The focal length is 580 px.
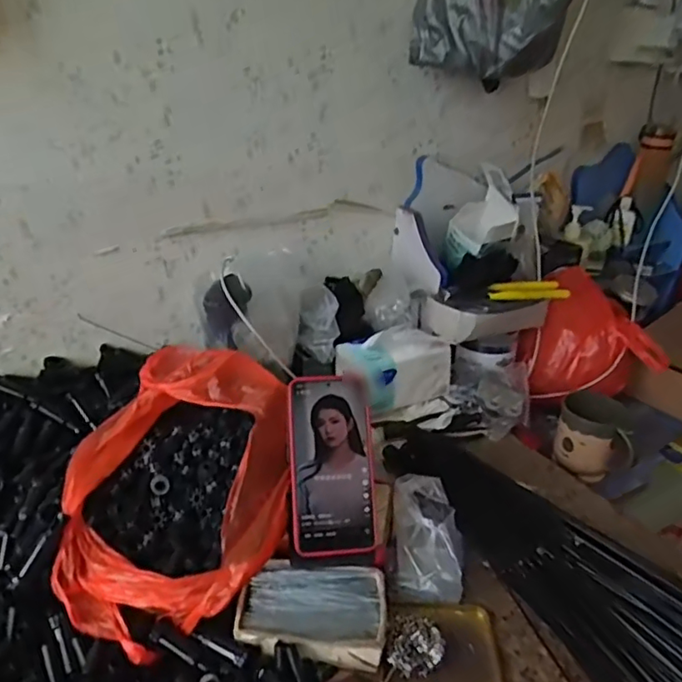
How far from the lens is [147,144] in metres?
0.728

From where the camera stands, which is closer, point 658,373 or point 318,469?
point 318,469

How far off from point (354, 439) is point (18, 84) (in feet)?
1.721

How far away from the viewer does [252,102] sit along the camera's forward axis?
2.541 ft

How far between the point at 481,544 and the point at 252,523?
26.6 cm

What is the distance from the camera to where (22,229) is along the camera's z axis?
69.7 cm

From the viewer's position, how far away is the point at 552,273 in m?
1.012

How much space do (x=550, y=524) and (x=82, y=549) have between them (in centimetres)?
47.1

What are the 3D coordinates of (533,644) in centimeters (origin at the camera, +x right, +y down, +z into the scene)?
(17.6, 27.8, 53.4)

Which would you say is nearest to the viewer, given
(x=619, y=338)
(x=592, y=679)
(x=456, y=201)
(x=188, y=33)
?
(x=592, y=679)

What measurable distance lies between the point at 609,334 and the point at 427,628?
586 millimetres

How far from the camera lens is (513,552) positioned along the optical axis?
0.612 meters

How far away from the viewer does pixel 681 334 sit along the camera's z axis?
1.198m

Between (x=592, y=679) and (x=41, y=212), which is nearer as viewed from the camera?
(x=592, y=679)

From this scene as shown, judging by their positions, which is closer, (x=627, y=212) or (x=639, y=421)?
(x=639, y=421)

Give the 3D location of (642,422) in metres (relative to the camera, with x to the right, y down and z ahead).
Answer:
(0.542, 0.146, 1.050)

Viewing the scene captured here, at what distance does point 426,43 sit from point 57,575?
0.770 meters

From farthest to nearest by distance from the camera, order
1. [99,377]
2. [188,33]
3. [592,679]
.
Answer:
[99,377] > [188,33] > [592,679]

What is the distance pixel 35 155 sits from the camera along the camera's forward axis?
2.200 ft

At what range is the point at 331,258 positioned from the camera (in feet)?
3.117

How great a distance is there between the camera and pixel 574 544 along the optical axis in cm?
60.6

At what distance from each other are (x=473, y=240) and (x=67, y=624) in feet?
2.693

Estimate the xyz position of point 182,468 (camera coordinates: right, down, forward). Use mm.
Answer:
(-161, 129, 593)
